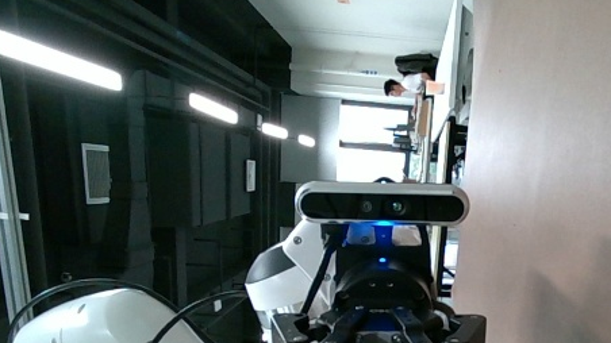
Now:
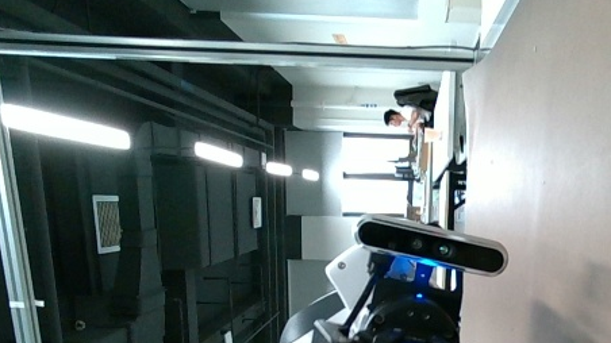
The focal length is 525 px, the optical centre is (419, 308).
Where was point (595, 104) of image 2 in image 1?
out of view
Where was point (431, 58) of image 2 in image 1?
out of view
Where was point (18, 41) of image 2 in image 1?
out of view
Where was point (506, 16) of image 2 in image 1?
out of view
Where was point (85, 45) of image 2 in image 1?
out of view
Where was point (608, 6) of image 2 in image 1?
out of view
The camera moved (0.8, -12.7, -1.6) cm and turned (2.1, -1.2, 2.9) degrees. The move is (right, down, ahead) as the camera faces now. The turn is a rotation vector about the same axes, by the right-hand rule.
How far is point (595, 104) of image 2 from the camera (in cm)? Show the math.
Same point in image 1: out of view, so can't triangulate
Depth by eye ≈ 42.5 cm
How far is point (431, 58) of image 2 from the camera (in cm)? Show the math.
Same point in image 1: out of view, so can't triangulate
Depth by eye ≈ 120.2 cm
